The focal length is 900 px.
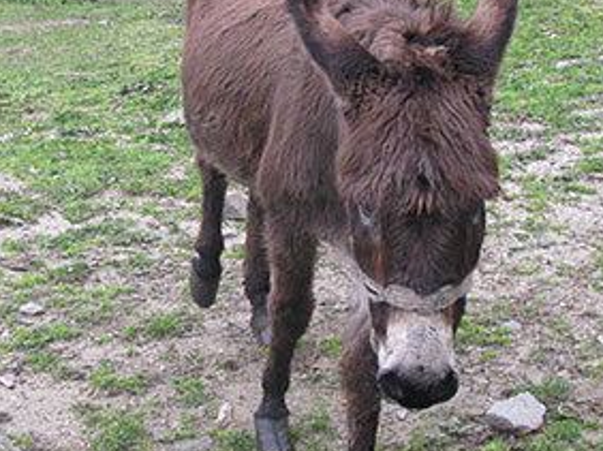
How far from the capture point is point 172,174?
241 inches

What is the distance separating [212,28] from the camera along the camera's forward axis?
153 inches

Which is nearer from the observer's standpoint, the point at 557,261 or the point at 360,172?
the point at 360,172

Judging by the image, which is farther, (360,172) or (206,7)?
(206,7)

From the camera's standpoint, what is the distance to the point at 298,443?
3529mm

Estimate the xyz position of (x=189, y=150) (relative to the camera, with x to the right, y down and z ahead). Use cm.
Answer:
(-81, -55, 653)

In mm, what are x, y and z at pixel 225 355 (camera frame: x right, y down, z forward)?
(-346, 595, 4148)

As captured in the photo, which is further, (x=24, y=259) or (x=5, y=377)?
(x=24, y=259)

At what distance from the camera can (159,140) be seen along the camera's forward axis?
6.81m

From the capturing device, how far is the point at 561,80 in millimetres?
6583

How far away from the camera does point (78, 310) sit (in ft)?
14.7

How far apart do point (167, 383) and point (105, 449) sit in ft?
1.66

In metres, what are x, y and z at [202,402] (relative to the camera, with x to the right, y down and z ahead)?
(-0.41, 0.74, 3.79)

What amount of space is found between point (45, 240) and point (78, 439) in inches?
78.2

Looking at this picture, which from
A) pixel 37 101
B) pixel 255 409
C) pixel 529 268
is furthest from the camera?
pixel 37 101

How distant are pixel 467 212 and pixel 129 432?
1.85 metres

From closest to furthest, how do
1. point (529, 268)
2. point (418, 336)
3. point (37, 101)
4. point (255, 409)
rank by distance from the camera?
1. point (418, 336)
2. point (255, 409)
3. point (529, 268)
4. point (37, 101)

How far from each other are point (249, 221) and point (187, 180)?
185 centimetres

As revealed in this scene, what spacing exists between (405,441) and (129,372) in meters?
1.28

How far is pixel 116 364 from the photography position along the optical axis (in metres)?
4.06

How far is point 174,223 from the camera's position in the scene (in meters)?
5.43

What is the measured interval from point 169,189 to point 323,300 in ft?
5.70

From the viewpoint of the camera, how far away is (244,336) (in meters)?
4.32
